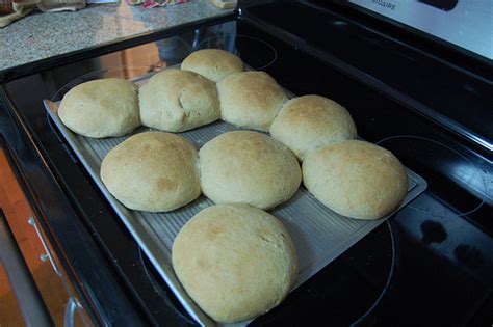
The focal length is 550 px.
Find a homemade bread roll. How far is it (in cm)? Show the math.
Position in the image: (235, 262)
Endpoints: (175, 239), (293, 282)
Size in the image = √((293 − 175)² + (282 − 239)²) = 126 px
True size ≈ 11.4 cm
Depth = focal length × true size ÷ size in the image = 550 × 11.4 ÷ 126 = 49.8 cm
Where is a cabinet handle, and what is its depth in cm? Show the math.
Position in the image: (45, 247)
Endpoints: (29, 217), (60, 276)
Size in the image = √((60 − 29)² + (276 − 217)²) = 67 px
True size ≈ 7.4 cm
Depth = focal length × true size ÷ size in the image = 550 × 7.4 ÷ 67 = 60.7 cm
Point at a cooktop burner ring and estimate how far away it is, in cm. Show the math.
Position in the image: (455, 154)
Endpoints: (392, 135), (483, 203)
Size in the image = √((483 − 392)² + (203 − 135)²) = 114 px
True size ≈ 13.1 cm
Depth = focal length × true size ÷ size in the image = 550 × 13.1 ÷ 114 = 63.2 cm
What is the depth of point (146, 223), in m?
0.559
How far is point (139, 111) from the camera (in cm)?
65.4
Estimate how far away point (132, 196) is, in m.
0.556
